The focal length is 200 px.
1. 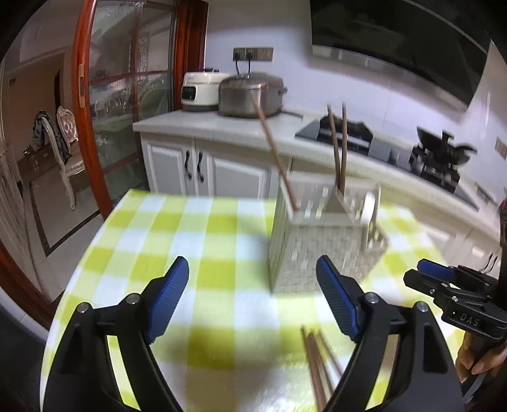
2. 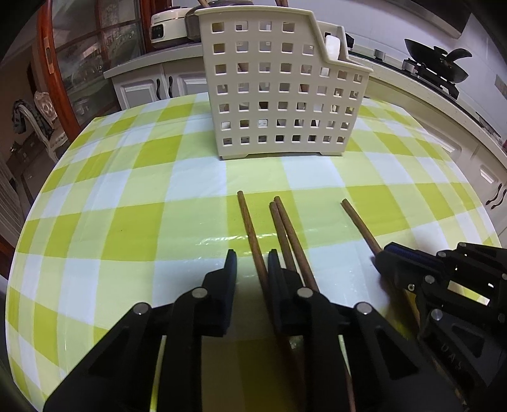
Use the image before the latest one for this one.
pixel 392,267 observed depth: 30.0cm
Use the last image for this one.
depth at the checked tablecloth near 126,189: 17.5cm
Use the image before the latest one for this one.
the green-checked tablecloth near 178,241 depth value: 32.7cm
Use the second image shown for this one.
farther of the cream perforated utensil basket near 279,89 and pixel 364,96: pixel 364,96
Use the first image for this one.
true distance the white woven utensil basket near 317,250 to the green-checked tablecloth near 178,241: 24.1cm
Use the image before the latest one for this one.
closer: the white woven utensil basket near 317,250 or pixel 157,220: the white woven utensil basket near 317,250
